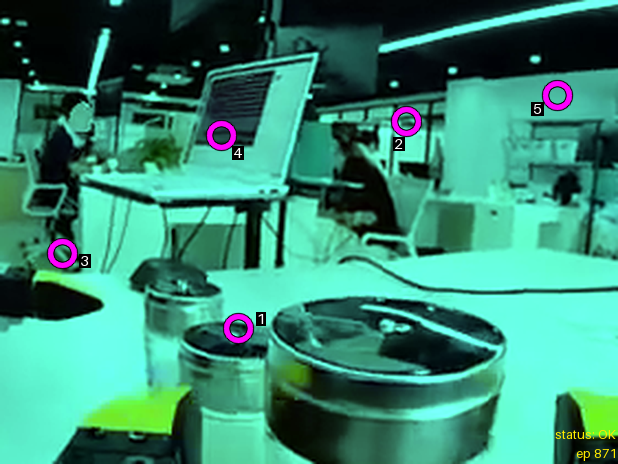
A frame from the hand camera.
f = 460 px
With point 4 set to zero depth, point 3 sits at 250cm.
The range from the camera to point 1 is 19cm.
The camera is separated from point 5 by 483cm.
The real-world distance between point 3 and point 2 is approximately 424cm.
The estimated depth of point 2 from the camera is 566cm.
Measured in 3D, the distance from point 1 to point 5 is 576cm.
